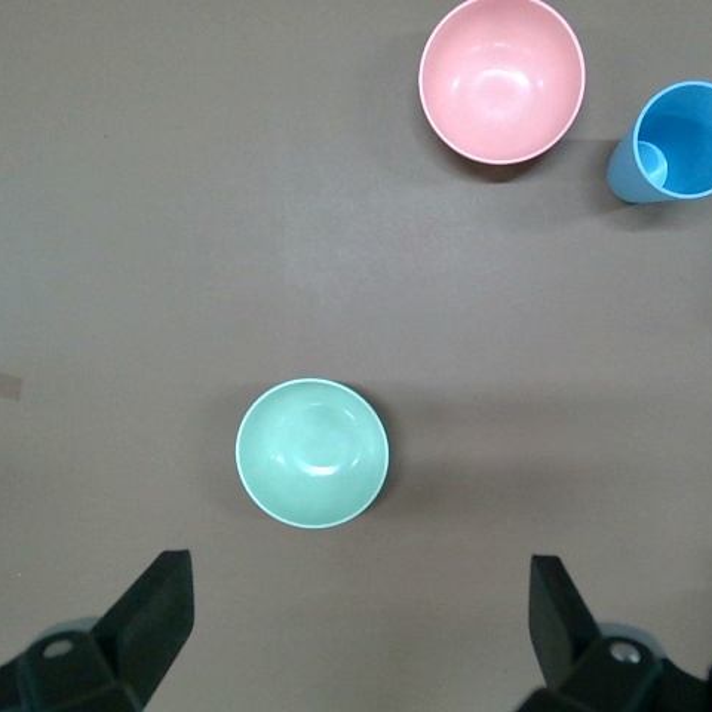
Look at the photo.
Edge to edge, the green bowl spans 13 centimetres.
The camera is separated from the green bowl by 55 centimetres.
